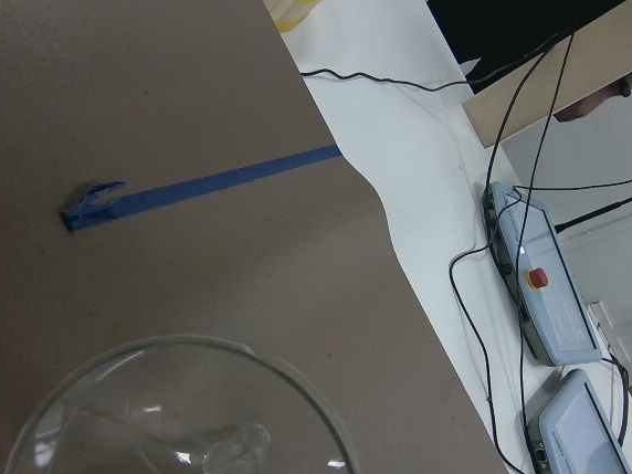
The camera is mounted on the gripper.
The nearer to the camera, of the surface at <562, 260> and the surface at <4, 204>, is the surface at <4, 204>.
